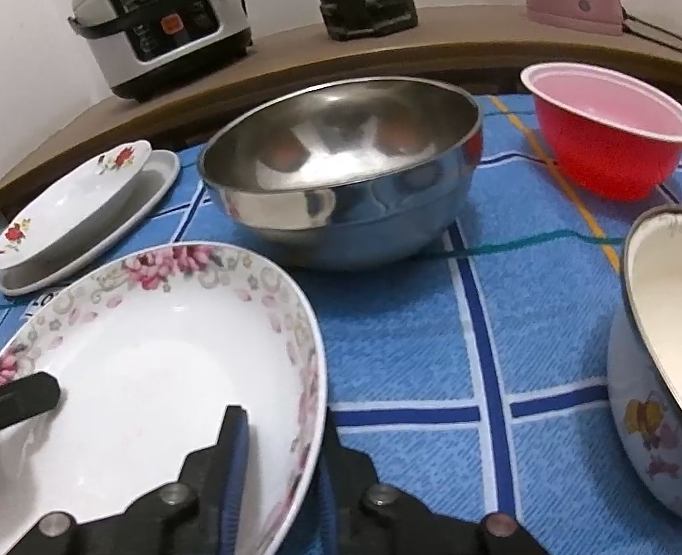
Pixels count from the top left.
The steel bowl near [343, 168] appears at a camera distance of 21.0cm.
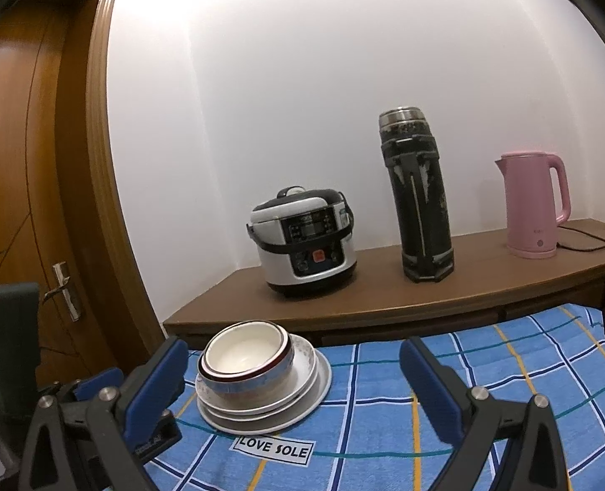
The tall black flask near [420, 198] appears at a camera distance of 39.9cm.
